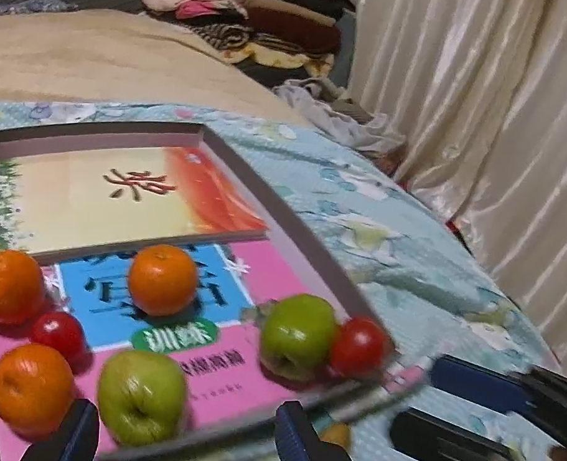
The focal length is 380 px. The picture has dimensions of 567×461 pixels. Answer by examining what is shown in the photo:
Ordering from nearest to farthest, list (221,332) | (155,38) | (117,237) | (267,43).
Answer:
(221,332) → (117,237) → (155,38) → (267,43)

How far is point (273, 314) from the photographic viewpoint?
7.84 inches

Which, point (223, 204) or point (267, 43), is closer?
point (223, 204)

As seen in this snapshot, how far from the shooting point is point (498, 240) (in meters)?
1.357

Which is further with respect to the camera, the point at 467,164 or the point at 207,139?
the point at 467,164

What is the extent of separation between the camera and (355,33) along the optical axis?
66.29 inches

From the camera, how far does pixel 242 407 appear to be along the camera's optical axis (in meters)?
0.178

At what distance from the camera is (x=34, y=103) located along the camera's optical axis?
35.5 cm

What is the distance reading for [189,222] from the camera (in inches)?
10.78

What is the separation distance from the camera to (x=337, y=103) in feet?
4.968

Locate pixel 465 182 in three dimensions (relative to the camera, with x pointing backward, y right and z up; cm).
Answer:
(-139.0, 71.9, 21.6)

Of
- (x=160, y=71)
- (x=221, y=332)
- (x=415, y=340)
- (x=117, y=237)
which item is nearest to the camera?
(x=221, y=332)

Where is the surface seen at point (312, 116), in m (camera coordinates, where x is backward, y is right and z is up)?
(-1.437, 0.126, 0.436)

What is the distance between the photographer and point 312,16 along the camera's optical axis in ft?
5.379

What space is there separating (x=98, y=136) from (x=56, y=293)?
19.1 cm

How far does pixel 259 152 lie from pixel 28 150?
0.257m

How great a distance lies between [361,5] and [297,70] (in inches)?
18.98

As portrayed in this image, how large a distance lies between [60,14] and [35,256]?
145.7 cm

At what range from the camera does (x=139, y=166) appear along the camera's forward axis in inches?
12.44

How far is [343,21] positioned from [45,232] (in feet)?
6.220

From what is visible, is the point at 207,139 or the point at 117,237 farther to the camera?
the point at 207,139

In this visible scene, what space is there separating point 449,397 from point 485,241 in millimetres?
1335

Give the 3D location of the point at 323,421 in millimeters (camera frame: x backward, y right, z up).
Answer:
(-182, 24, -97)
